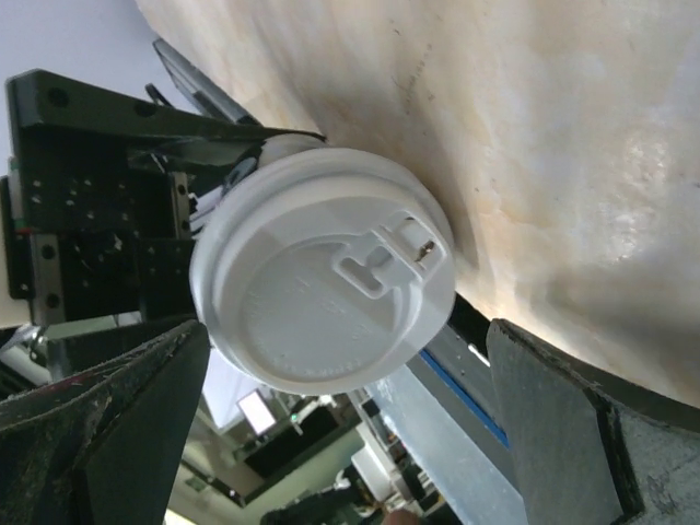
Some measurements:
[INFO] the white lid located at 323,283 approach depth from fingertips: 12 mm
